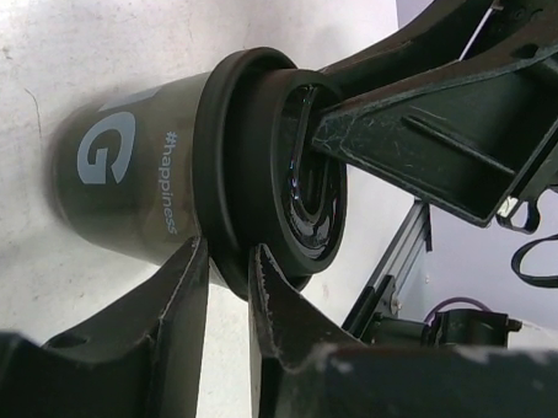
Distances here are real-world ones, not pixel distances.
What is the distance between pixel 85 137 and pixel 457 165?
0.482 ft

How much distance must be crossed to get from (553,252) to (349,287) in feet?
1.320

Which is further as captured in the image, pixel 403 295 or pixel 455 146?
pixel 403 295

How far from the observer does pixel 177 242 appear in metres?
0.155

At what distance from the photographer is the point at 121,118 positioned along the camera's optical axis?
173 mm

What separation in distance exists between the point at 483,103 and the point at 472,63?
0.053 feet

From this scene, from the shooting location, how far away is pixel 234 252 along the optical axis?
5.71 inches

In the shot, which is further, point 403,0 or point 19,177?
point 403,0

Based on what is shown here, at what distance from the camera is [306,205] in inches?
6.80

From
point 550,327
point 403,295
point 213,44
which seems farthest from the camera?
point 550,327

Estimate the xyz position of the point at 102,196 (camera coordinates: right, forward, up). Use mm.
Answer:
(-65, 173, 5)

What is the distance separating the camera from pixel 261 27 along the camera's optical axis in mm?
342

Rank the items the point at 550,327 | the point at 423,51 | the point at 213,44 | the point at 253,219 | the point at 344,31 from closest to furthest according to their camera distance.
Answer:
the point at 253,219, the point at 423,51, the point at 213,44, the point at 344,31, the point at 550,327

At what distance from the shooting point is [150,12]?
0.803 feet

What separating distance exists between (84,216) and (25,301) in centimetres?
4.4

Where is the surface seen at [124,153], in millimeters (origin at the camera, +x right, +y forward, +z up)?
(-54, 164, 19)

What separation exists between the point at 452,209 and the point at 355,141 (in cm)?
4.8

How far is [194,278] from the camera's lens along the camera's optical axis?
112 mm

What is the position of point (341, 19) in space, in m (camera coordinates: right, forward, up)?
(0.060, 0.470, 0.185)

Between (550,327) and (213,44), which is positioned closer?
(213,44)

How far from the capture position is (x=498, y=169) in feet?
0.620

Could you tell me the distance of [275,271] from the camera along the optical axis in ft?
0.377
